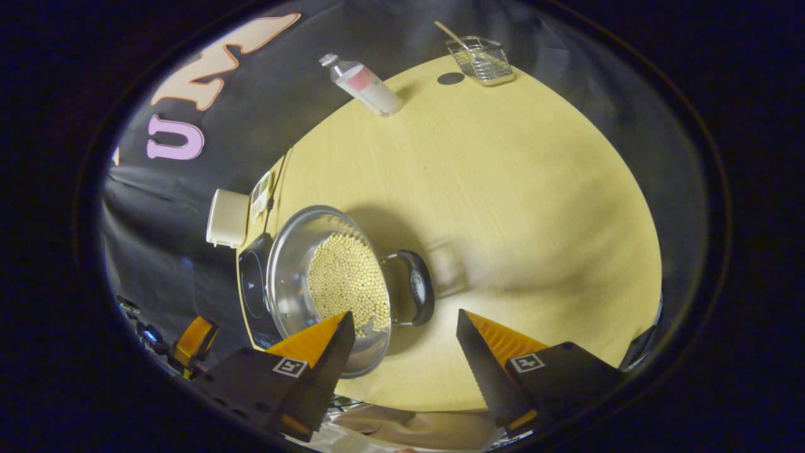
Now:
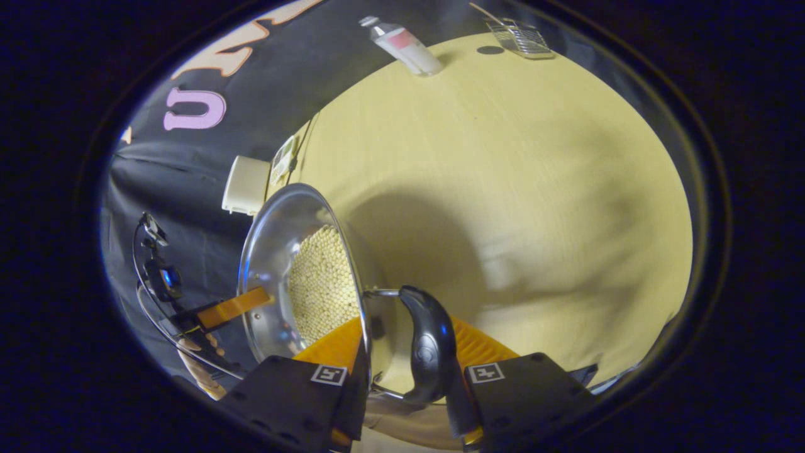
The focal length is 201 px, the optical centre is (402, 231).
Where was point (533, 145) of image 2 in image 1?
[481, 189]
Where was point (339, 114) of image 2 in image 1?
[309, 153]
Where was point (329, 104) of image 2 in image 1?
[300, 140]
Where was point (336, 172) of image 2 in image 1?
hidden
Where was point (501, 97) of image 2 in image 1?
[454, 138]
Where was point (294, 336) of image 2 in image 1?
hidden
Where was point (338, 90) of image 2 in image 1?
[307, 127]
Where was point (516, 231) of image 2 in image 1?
[463, 273]
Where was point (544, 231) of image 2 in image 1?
[489, 271]
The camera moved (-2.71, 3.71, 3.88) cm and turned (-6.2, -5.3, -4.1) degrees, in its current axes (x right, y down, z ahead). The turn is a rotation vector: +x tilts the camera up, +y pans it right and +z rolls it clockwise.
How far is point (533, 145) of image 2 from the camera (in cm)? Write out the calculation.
Match in image 1: (481, 189)
Lens distortion: too large to triangulate
Depth by eye ≈ 17.2 cm
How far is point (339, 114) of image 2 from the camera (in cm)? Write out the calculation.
Match in image 1: (309, 153)
Lens distortion: too large to triangulate
Depth by eye ≈ 41.5 cm
